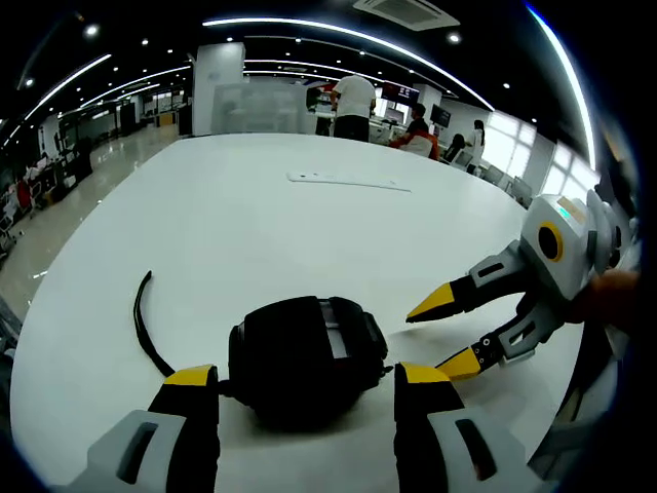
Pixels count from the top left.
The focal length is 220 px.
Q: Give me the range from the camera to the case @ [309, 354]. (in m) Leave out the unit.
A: 0.075
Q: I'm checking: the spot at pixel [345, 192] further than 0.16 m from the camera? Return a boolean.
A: true
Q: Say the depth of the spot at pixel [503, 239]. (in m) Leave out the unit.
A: 0.379
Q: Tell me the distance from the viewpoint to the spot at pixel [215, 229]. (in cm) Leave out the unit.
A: 25.9
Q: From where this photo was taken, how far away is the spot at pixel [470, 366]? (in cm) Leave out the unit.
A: 11.5
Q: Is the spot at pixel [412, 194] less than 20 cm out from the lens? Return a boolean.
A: false
